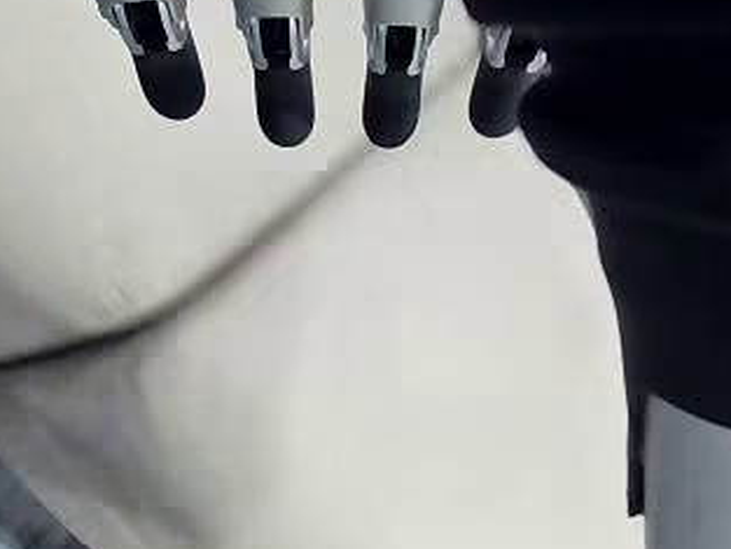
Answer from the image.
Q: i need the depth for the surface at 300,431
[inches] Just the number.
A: 14
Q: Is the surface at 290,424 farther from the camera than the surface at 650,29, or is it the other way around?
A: surface at 290,424
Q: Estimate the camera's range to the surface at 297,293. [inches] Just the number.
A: 13
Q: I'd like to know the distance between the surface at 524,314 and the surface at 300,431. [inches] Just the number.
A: 6
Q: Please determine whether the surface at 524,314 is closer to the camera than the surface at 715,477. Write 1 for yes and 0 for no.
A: 0
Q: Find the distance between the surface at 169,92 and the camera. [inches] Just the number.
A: 6
